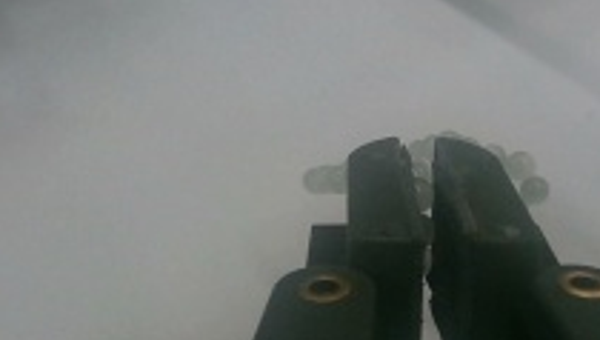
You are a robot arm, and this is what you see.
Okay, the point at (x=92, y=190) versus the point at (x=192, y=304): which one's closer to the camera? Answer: point at (x=192, y=304)
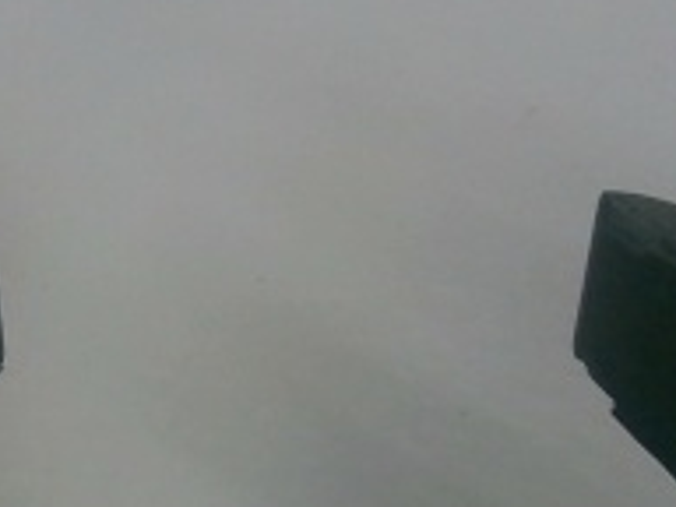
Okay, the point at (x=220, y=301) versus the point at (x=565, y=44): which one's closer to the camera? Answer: point at (x=220, y=301)
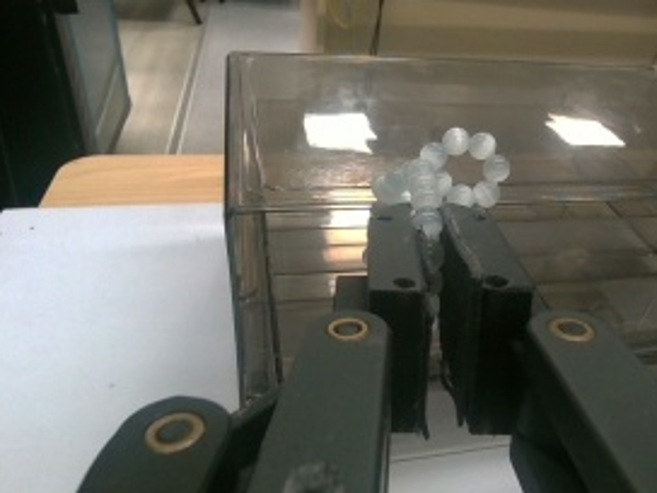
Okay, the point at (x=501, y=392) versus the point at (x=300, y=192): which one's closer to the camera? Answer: point at (x=501, y=392)
